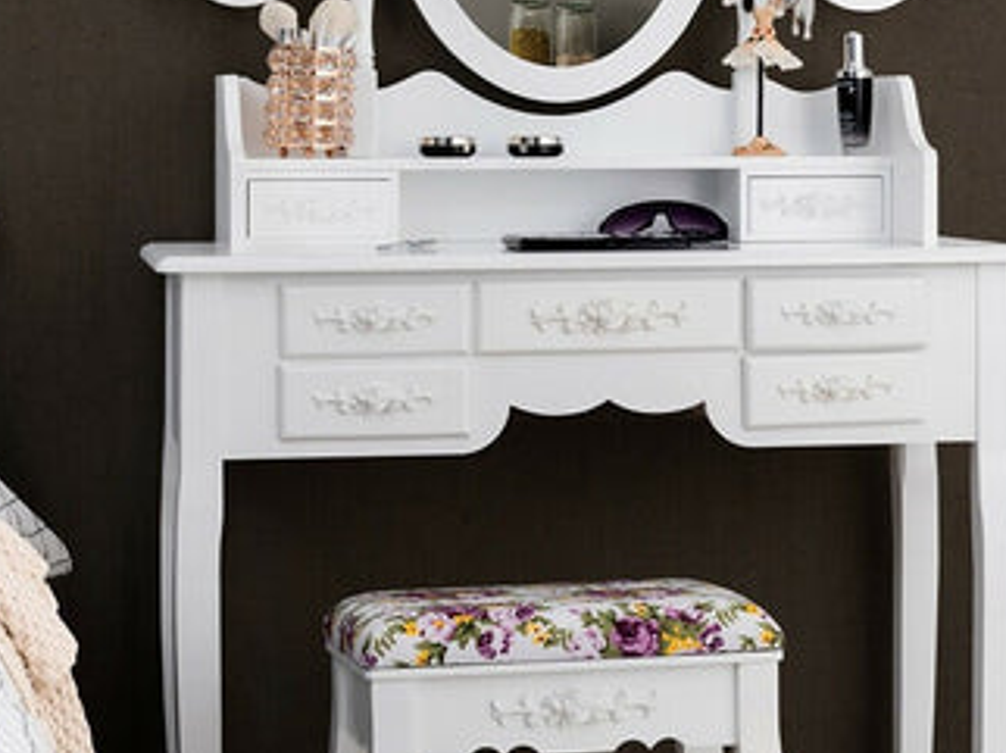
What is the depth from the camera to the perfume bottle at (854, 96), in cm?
310.9
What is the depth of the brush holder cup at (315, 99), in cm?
294.3
